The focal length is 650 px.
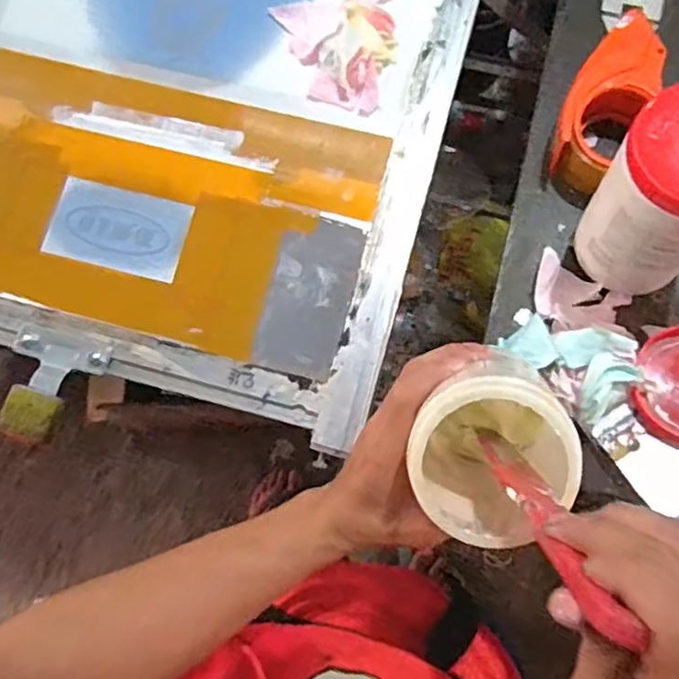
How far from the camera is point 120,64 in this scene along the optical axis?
2.137ft

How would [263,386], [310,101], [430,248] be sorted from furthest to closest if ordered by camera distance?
[430,248]
[310,101]
[263,386]

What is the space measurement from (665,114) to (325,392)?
1.067 ft

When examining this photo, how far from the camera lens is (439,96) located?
57.4cm

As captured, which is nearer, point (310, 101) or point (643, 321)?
point (643, 321)

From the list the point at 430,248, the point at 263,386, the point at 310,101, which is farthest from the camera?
the point at 430,248

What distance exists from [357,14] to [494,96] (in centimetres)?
110.7

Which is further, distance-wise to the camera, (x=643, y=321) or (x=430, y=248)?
(x=430, y=248)

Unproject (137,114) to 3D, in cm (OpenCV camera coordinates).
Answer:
(-19.0, -21.9, 64.2)

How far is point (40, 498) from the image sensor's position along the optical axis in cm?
146.0

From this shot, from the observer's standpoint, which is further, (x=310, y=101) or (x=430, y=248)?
(x=430, y=248)

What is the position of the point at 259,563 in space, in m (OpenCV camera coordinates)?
(-0.050, 0.148, 0.447)

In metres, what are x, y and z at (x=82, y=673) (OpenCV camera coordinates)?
(-0.147, 0.194, 0.403)

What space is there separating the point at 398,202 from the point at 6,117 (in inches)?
15.63

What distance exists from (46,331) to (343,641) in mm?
355

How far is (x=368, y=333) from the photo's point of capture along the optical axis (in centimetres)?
54.6

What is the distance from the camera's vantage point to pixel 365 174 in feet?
1.964

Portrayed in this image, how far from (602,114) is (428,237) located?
0.824 m

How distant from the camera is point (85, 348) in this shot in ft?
1.888

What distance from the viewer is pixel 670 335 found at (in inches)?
20.68

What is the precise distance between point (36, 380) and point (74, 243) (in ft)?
0.434

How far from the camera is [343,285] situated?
58.1 centimetres

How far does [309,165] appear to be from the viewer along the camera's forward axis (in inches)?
23.66
